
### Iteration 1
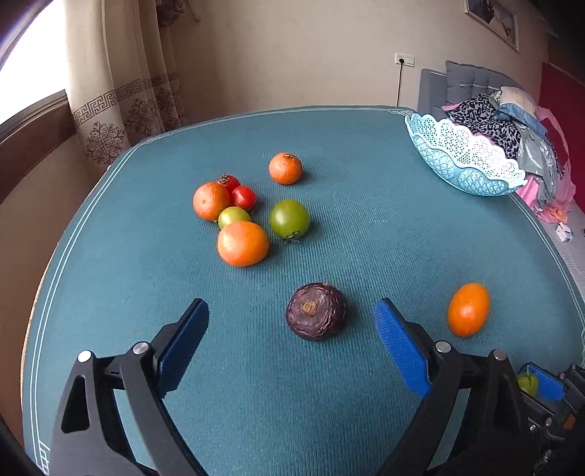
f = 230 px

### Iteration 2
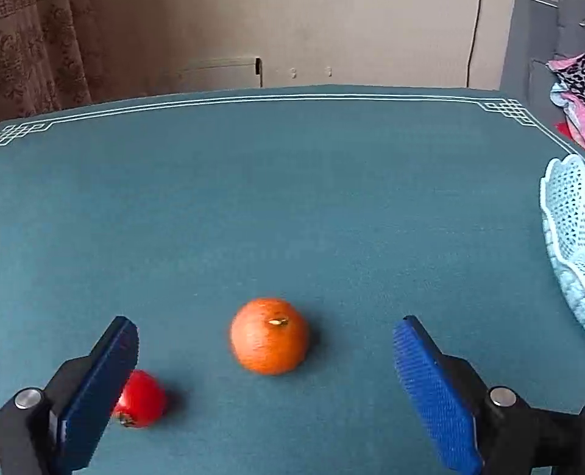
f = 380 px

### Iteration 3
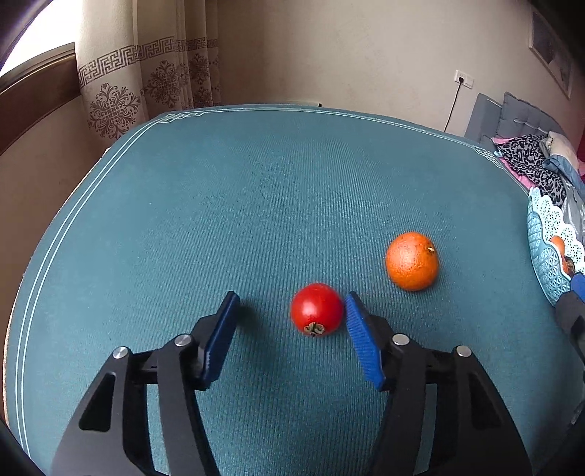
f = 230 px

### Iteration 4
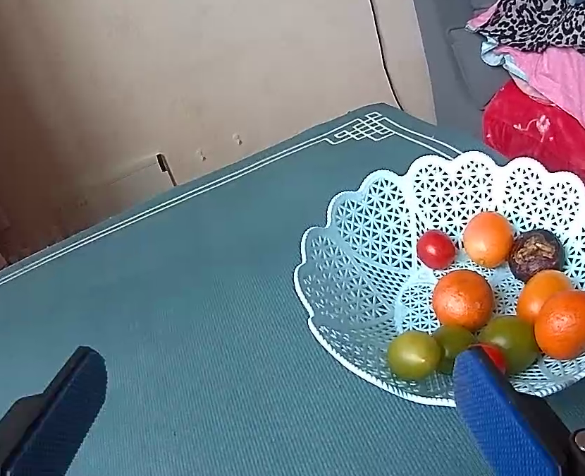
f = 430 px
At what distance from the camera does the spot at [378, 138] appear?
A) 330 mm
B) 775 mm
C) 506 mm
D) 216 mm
C) 506 mm
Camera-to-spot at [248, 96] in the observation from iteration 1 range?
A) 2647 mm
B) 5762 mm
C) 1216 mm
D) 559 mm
C) 1216 mm
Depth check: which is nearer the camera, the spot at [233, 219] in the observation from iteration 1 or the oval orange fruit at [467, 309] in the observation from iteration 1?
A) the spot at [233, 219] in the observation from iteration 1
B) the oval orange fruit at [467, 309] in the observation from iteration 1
B) the oval orange fruit at [467, 309] in the observation from iteration 1
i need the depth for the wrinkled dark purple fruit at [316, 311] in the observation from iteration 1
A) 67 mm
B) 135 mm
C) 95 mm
B) 135 mm
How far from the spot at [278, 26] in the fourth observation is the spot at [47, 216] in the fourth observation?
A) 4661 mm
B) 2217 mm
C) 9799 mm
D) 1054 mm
D) 1054 mm
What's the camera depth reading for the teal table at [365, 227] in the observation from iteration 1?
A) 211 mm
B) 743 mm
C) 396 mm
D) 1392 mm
A) 211 mm
